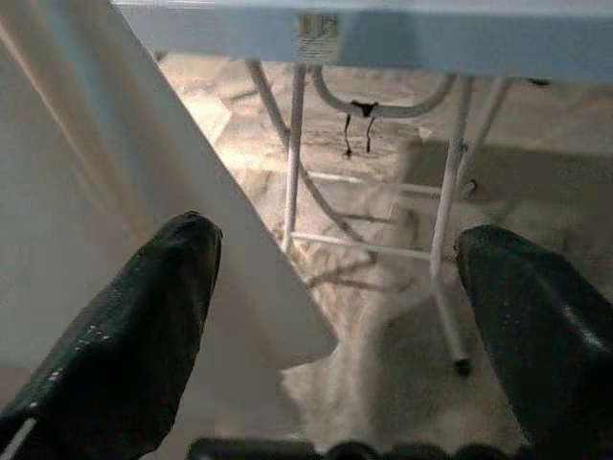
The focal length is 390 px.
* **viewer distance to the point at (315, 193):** 1153 mm
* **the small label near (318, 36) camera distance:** 304 mm
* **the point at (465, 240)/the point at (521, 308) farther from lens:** the point at (465, 240)
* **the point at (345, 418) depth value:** 809 mm
